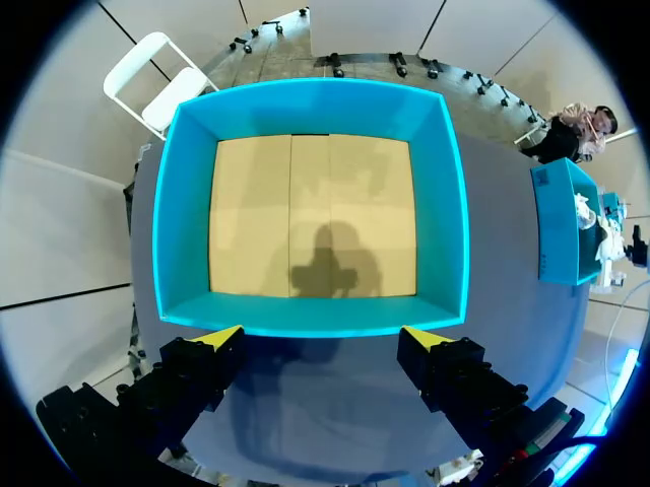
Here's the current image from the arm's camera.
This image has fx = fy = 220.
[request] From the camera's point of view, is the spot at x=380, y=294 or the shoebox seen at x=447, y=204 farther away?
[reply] spot at x=380, y=294
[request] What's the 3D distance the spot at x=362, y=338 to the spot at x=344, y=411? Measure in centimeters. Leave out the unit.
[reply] 17.7
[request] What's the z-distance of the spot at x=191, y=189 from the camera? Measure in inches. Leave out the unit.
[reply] 10.8
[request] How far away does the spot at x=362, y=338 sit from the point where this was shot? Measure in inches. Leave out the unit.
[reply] 13.5
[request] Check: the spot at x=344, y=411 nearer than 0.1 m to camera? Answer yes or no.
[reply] no
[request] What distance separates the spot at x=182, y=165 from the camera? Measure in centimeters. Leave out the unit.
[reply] 24.2
